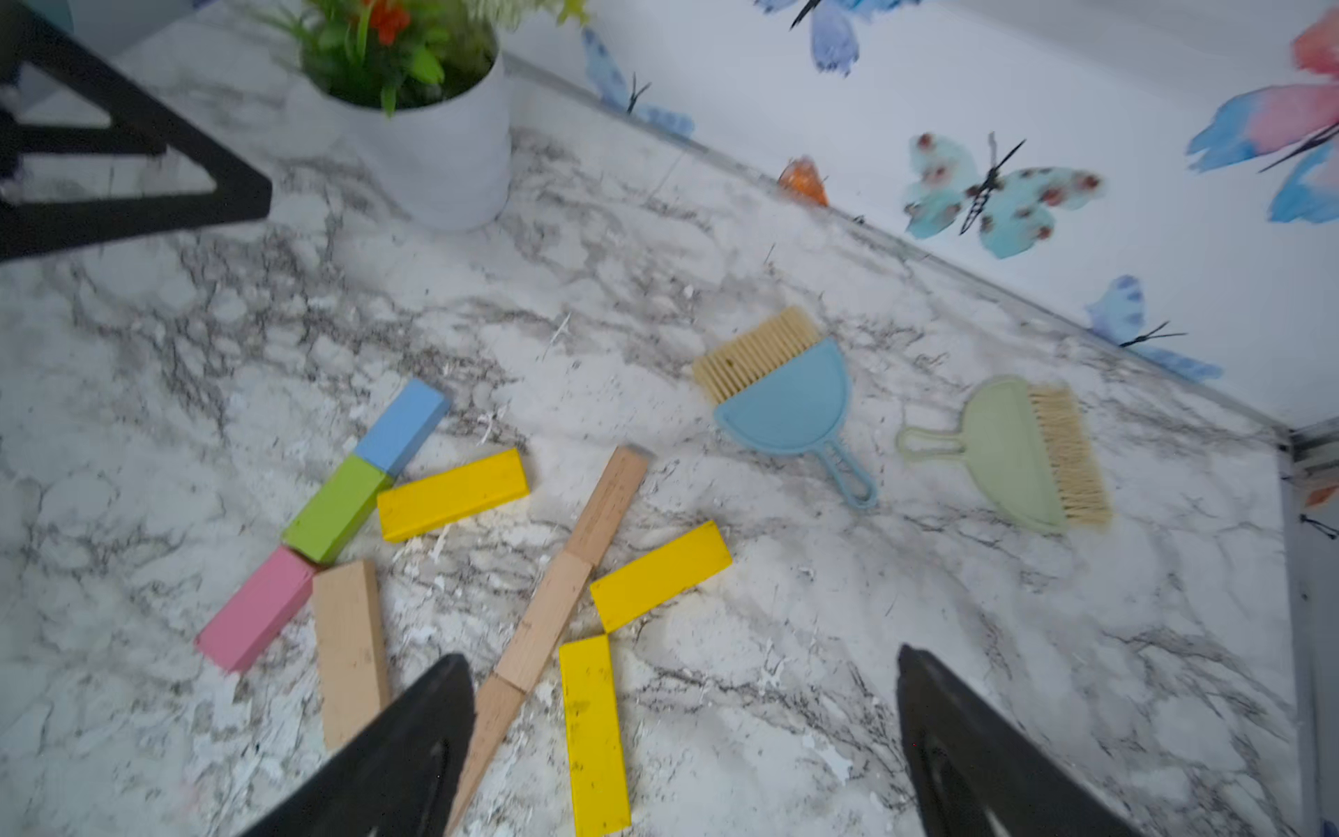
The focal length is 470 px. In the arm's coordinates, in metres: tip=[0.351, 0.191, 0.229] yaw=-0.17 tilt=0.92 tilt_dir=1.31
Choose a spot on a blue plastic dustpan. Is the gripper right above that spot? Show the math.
Blue plastic dustpan: at (788, 413)
Where the gripper would land: (634, 667)
Offset right in the picture ≈ 0.113 m
Offset up in the picture ≈ 0.165 m
Picture right, in the arm's axes = (cos(yaw), sin(yaw)) = (cos(-0.17), sin(-0.17)) = (0.986, -0.169)
Picture up, in the arm's axes = (-sin(yaw), cos(yaw)) = (0.169, 0.986)
Move = offset right × picture right + offset up × picture up = 0.113 × (0.986, -0.169) + 0.165 × (0.169, 0.986) = (0.139, 0.144) m
New position = tip + move = (0.351, 0.191) + (0.139, 0.144) = (0.490, 0.335) m
Distance to move = √(0.139² + 0.144²) = 0.200 m
Lined up (within 0.02 m)? 0.200 ≥ 0.02, so no
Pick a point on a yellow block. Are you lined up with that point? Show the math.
Yellow block: at (690, 559)
Where the gripper would land: (634, 667)
Offset right in the picture ≈ 0.034 m
Offset up in the picture ≈ 0.060 m
Picture right, in the arm's axes = (cos(yaw), sin(yaw)) = (cos(-0.17), sin(-0.17)) = (0.986, -0.169)
Picture up, in the arm's axes = (-sin(yaw), cos(yaw)) = (0.169, 0.986)
Move = offset right × picture right + offset up × picture up = 0.034 × (0.986, -0.169) + 0.060 × (0.169, 0.986) = (0.044, 0.053) m
New position = tip + move = (0.351, 0.191) + (0.044, 0.053) = (0.395, 0.244) m
Distance to move = √(0.044² + 0.053²) = 0.069 m
Lined up (within 0.02 m)? 0.069 ≥ 0.02, so no
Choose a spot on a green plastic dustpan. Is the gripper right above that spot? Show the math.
Green plastic dustpan: at (997, 443)
Where the gripper would land: (634, 667)
Offset right in the picture ≈ 0.283 m
Offset up in the picture ≈ 0.150 m
Picture right, in the arm's axes = (cos(yaw), sin(yaw)) = (cos(-0.17), sin(-0.17)) = (0.986, -0.169)
Picture up, in the arm's axes = (-sin(yaw), cos(yaw)) = (0.169, 0.986)
Move = offset right × picture right + offset up × picture up = 0.283 × (0.986, -0.169) + 0.150 × (0.169, 0.986) = (0.304, 0.100) m
New position = tip + move = (0.351, 0.191) + (0.304, 0.100) = (0.655, 0.291) m
Distance to move = √(0.304² + 0.100²) = 0.320 m
Lined up (within 0.02 m)? 0.320 ≥ 0.02, so no
